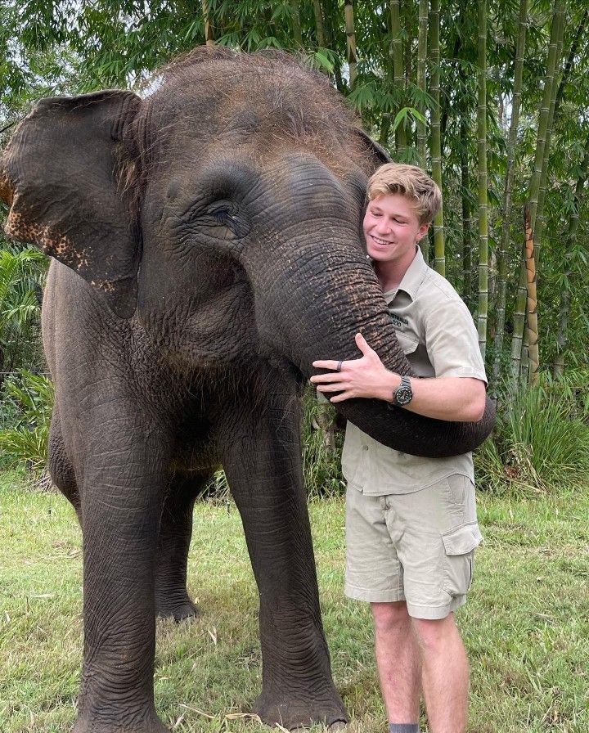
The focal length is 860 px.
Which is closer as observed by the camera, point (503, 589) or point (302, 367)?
point (302, 367)

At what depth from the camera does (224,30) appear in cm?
627

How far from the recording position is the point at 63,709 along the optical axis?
3229 millimetres

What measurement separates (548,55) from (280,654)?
5.54 meters

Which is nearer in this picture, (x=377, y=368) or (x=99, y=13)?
(x=377, y=368)

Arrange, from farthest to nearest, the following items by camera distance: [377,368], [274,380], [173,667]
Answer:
[173,667], [274,380], [377,368]

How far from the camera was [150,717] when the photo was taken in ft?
9.56

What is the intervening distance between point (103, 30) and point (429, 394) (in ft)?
21.7

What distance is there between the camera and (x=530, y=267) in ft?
23.3

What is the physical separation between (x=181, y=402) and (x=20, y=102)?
9630 mm

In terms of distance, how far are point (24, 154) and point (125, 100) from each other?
0.35 meters

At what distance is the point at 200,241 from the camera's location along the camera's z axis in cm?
248

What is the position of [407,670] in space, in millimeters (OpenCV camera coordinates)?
(362, 970, 2750)

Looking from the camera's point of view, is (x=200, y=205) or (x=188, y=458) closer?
(x=200, y=205)

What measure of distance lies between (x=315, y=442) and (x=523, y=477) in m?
1.67

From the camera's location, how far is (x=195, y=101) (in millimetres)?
2562

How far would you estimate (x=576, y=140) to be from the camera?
800 cm

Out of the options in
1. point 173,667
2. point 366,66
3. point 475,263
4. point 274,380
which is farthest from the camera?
point 475,263

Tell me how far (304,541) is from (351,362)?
1.24 metres

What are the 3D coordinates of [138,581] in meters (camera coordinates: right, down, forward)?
(-0.52, 0.72, 2.88)

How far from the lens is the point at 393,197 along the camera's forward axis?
2.36m

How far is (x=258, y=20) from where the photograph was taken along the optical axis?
5.78 metres

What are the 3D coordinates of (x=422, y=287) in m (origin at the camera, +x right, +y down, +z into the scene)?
(0.37, -0.23, 2.48)
